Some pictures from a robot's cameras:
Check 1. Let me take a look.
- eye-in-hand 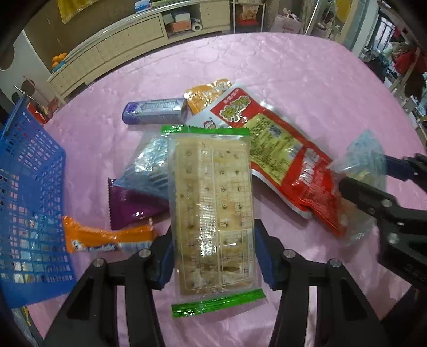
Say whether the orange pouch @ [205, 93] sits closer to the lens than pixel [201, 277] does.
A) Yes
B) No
B) No
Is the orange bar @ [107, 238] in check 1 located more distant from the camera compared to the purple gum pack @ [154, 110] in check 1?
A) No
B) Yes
A) No
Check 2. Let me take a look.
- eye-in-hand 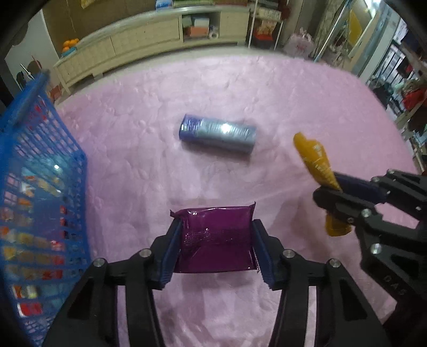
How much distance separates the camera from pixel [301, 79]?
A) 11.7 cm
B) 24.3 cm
B) 24.3 cm
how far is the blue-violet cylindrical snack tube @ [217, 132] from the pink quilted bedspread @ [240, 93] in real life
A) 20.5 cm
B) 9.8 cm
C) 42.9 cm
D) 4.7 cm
B) 9.8 cm
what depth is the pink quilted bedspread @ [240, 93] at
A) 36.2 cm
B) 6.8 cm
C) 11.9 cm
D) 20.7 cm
D) 20.7 cm
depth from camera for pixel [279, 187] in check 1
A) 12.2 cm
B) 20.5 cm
A) 12.2 cm
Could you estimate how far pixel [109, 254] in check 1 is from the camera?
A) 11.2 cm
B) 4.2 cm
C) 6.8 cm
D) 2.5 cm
A) 11.2 cm
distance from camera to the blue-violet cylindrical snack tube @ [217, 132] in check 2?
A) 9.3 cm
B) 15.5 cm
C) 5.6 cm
B) 15.5 cm
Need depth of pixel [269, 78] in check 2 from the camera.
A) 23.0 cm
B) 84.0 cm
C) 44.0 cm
A) 23.0 cm
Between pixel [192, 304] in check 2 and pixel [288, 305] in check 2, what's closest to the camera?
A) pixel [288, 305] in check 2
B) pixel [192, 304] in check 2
A) pixel [288, 305] in check 2
